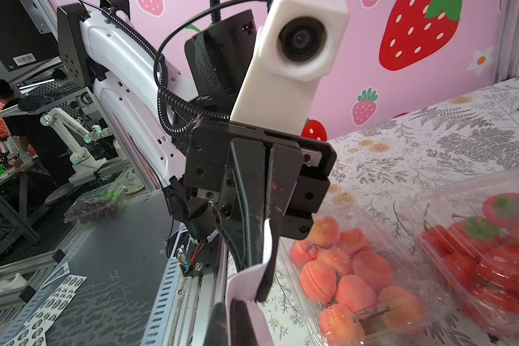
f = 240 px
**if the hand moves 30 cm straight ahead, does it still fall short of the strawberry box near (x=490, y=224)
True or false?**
false

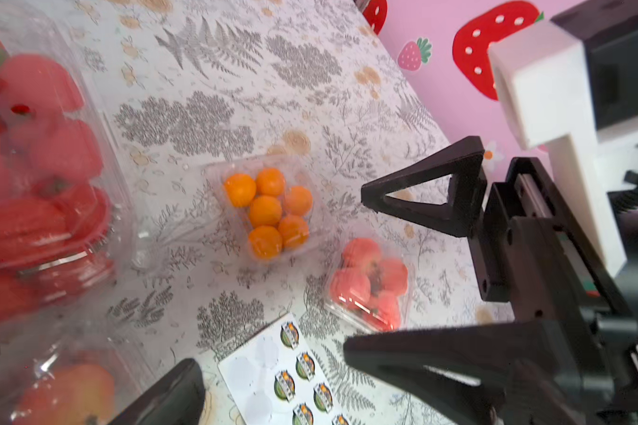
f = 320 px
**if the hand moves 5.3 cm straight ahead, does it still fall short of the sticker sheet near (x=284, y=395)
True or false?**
true

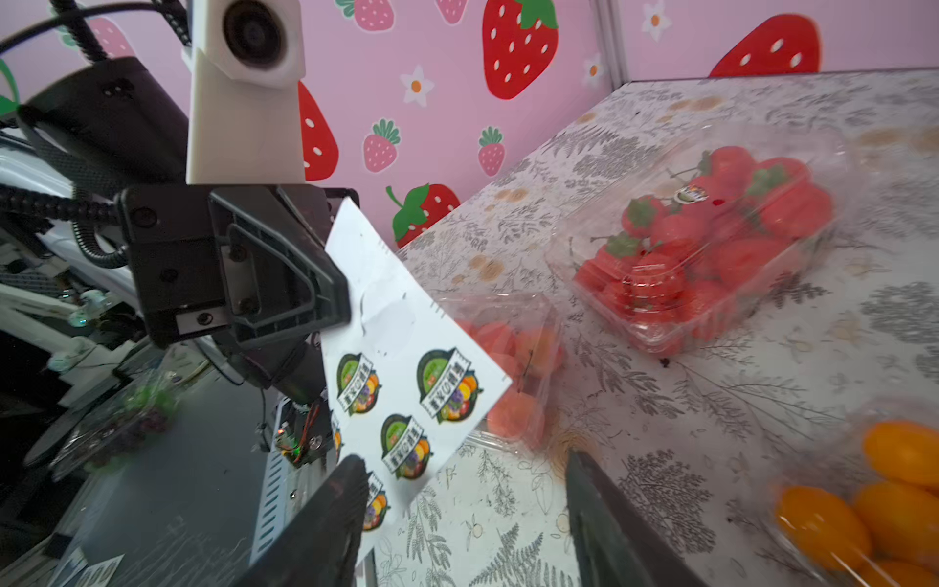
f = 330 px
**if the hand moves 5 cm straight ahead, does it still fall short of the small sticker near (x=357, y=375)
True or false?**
false

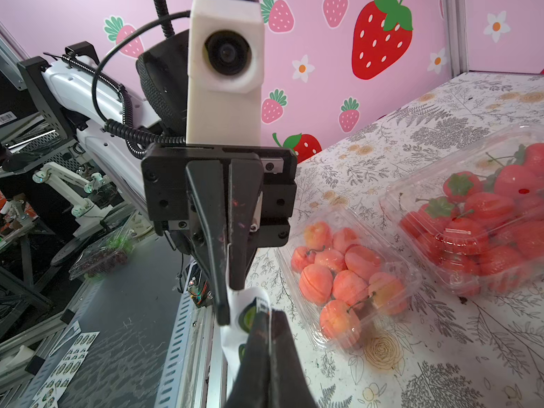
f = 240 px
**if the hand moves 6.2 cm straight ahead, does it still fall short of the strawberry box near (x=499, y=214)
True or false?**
true

